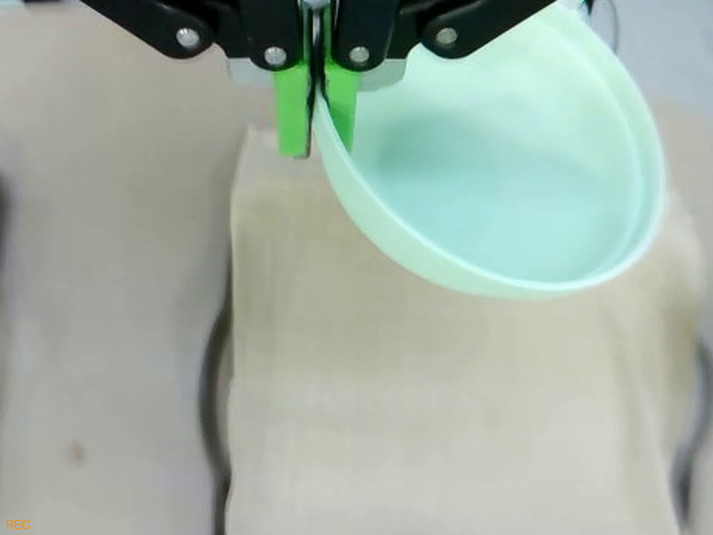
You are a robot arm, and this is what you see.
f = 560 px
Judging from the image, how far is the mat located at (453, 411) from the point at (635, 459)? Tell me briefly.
It comes to 17.0 cm.
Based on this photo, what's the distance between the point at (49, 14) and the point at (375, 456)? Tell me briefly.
About 44.6 cm.
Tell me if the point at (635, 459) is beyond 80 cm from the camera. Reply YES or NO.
NO.
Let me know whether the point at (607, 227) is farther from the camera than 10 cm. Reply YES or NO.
YES.
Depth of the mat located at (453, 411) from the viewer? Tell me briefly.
I'd estimate 39.4 cm.
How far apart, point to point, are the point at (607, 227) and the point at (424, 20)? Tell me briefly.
roughly 9.2 cm
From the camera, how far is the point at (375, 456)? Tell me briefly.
Roughly 37.6 cm.
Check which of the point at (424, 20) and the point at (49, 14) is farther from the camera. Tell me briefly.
The point at (49, 14) is farther.
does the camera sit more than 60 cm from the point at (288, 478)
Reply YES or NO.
NO.
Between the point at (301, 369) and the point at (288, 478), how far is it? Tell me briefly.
7.5 cm
